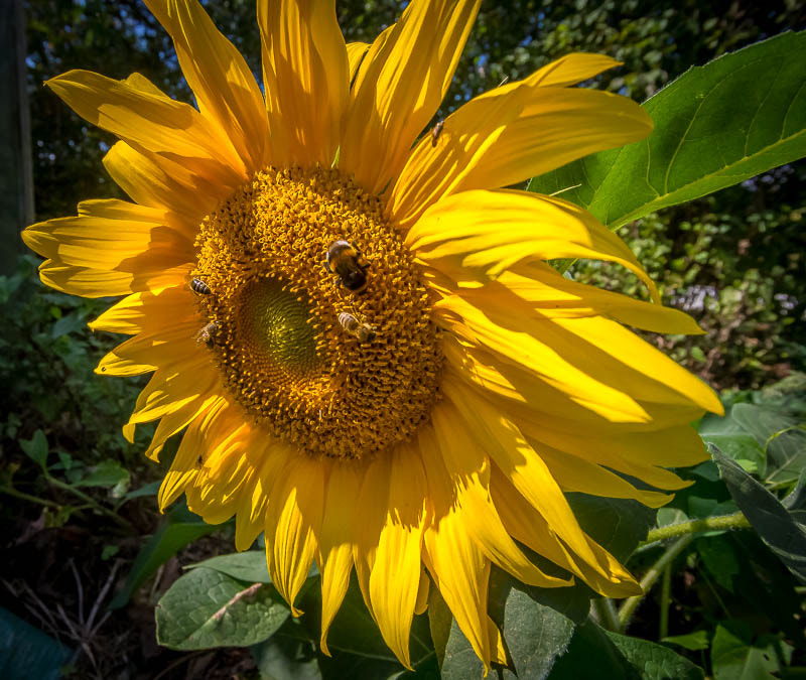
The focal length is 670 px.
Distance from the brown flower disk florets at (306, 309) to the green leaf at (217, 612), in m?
0.152
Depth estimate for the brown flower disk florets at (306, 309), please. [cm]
24.6
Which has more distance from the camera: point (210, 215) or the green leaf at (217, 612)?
green leaf at (217, 612)
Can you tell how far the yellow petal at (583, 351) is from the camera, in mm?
184
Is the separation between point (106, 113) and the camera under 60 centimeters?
Yes
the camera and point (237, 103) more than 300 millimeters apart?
No
